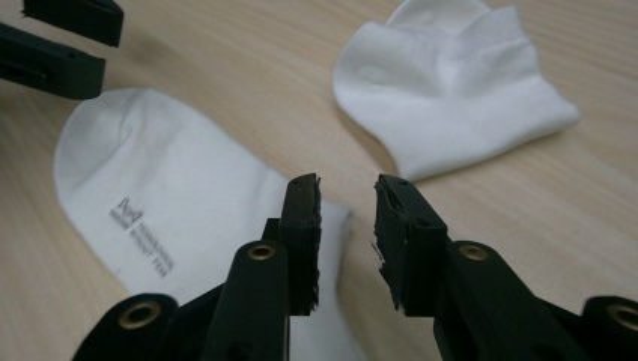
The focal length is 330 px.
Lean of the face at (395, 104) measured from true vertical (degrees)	88°
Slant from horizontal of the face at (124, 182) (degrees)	7°
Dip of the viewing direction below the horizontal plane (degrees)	62°
